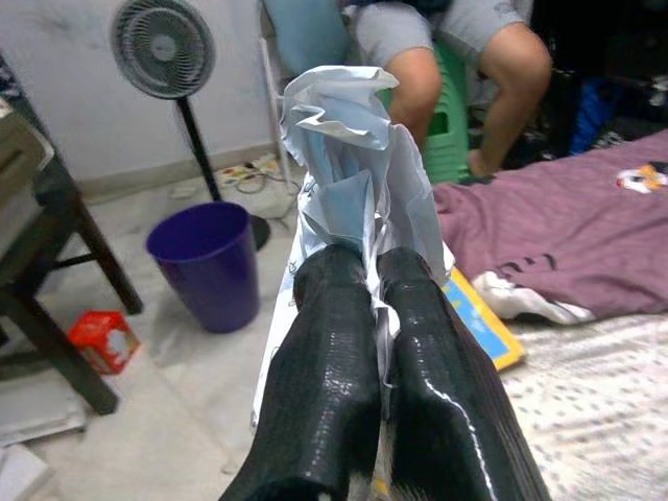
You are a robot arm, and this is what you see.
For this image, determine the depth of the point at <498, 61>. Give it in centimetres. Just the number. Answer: 102.2
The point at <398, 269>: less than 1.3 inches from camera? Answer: nope
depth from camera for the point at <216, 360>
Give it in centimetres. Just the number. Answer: 106.6
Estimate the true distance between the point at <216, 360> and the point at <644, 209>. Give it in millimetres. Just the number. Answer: 944
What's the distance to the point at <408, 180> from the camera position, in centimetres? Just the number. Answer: 10.2
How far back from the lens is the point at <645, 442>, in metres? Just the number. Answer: 0.412
